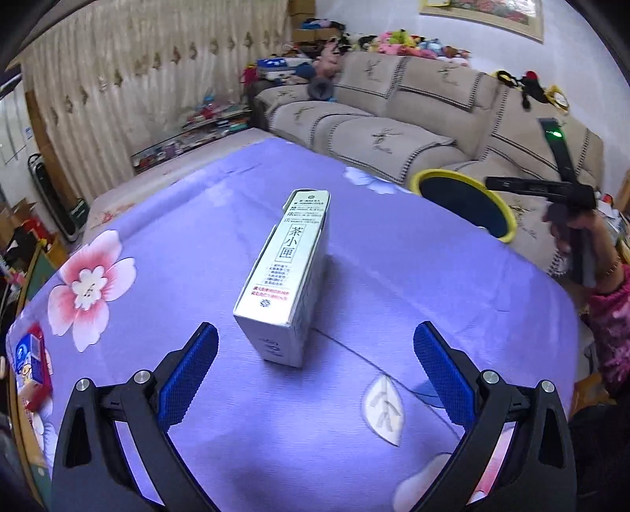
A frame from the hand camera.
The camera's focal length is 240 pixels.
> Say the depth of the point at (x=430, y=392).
~5.7 inches
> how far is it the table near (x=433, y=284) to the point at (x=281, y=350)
~6.1 inches
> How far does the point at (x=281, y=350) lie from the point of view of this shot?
~5.5 inches
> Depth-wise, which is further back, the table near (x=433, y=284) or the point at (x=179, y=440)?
the table near (x=433, y=284)
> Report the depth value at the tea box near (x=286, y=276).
~5.2 inches
